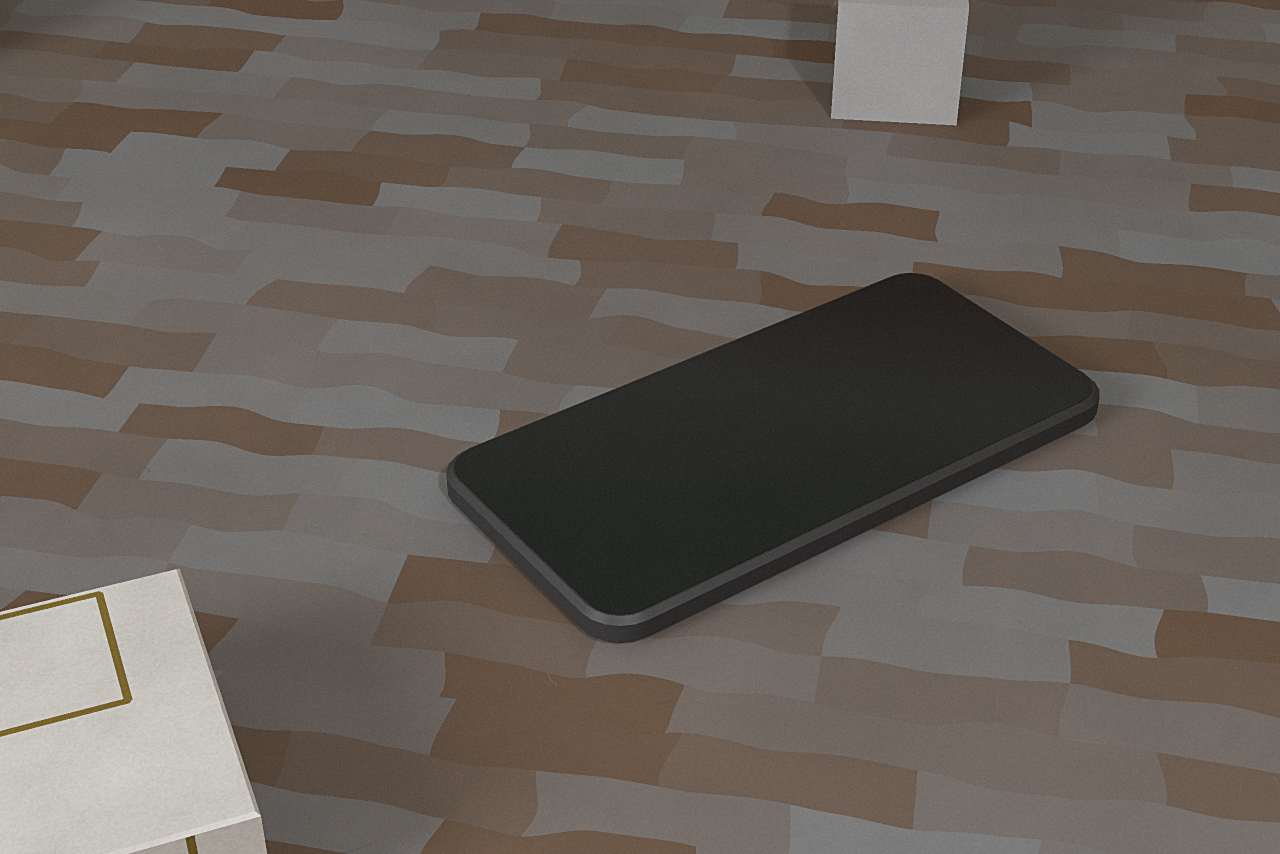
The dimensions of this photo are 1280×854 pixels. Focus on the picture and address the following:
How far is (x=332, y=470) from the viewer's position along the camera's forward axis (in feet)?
1.612

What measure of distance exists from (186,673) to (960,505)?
7.57 inches

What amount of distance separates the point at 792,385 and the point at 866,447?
31 mm

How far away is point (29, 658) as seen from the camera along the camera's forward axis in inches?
15.52

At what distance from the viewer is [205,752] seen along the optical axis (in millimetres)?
374

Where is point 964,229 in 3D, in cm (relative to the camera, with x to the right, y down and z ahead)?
(9.6, -5.9, 58.6)

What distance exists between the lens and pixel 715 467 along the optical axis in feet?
1.572

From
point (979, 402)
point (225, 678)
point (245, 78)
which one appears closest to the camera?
point (225, 678)

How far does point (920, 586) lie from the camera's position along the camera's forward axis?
1.498 ft

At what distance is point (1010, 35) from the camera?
69.3 cm

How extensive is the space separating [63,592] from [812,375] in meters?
0.193

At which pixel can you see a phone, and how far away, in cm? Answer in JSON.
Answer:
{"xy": [764, 452], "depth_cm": 48.4}

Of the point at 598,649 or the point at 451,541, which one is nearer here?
the point at 598,649

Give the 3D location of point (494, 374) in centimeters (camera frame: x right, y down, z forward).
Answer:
(-3.9, -1.4, 52.5)

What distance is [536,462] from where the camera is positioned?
1.577 ft

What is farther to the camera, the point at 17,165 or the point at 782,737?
the point at 17,165

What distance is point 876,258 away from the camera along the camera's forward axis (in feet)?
1.879

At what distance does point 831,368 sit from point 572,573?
0.342 feet
